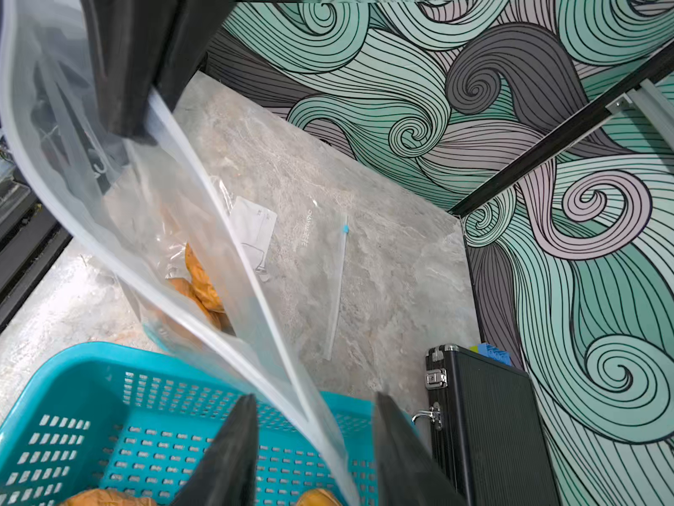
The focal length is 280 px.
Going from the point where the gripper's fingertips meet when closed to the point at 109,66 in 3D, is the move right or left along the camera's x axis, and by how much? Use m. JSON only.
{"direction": "left", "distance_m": 0.051}

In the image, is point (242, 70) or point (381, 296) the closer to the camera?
point (381, 296)

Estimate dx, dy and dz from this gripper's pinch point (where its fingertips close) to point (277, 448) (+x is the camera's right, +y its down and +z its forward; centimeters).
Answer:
(-6.5, 16.5, 23.8)

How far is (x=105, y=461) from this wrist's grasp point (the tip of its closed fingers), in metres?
0.301

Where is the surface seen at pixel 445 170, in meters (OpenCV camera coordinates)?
(0.271, -0.194, 0.740)

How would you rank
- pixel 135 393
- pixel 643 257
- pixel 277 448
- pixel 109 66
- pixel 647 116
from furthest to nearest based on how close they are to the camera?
pixel 647 116 > pixel 643 257 > pixel 277 448 > pixel 135 393 > pixel 109 66

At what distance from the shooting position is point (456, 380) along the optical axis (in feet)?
1.528

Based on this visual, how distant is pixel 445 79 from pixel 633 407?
597 mm

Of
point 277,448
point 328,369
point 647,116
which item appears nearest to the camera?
point 277,448

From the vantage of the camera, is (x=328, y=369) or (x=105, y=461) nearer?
(x=105, y=461)

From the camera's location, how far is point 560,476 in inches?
19.06

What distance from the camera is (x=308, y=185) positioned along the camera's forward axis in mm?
584

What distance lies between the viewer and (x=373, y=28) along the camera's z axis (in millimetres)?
533

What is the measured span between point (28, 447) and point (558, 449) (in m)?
0.682

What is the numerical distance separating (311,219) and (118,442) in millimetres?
400

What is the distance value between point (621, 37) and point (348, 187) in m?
0.514

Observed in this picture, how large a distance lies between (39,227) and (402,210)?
2.146 ft

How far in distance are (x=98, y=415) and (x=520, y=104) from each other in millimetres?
808

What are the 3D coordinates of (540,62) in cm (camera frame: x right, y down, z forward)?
(37.2, -32.8, 54.8)

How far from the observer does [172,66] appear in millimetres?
73

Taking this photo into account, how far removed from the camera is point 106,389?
0.778 feet

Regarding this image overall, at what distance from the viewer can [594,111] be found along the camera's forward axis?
59.4 cm

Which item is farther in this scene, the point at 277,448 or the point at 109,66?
the point at 277,448

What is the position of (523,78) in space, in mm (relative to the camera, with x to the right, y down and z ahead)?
(357, -314, 571)

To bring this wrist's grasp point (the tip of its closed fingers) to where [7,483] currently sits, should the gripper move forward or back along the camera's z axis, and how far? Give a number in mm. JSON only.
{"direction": "forward", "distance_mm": 68}

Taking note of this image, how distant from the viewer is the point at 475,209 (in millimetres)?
830

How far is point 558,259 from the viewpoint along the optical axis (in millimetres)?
619
